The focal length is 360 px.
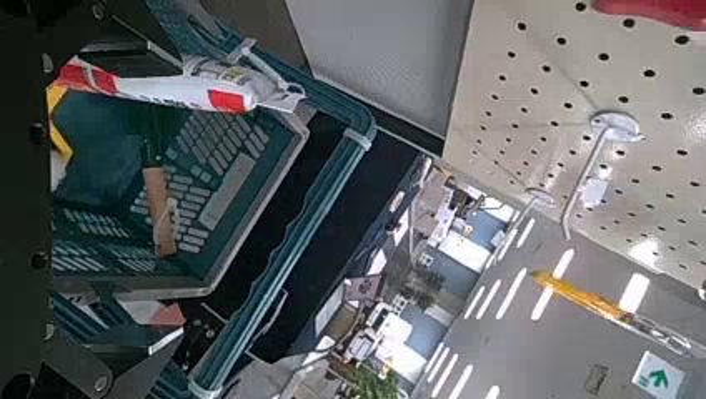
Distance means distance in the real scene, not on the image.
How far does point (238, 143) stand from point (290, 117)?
79mm

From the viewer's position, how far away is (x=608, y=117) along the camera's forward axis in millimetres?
279

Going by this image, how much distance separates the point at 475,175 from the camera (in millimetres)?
507

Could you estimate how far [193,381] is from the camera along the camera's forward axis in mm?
194

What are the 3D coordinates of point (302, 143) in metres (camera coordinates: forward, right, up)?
(0.374, -0.055, 0.062)

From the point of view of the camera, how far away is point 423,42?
1.237 ft

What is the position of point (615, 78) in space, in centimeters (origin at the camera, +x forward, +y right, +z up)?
(25.0, 18.2, 8.8)

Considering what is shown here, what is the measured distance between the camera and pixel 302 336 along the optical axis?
1519 millimetres

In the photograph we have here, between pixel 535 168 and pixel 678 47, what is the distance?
203 millimetres

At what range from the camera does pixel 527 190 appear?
0.452 metres

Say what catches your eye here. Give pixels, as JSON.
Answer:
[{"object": "red glue tube", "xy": [180, 83]}, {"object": "crate", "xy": [218, 167]}]

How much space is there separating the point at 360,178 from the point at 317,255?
398mm

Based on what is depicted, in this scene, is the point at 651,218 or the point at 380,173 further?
the point at 380,173

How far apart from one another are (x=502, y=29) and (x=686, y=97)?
0.418 feet

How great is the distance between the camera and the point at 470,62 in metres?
0.320

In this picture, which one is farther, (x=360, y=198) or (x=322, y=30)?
(x=360, y=198)

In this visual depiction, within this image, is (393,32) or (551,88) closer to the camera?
(551,88)

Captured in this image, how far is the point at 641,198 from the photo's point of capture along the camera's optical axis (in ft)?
1.123
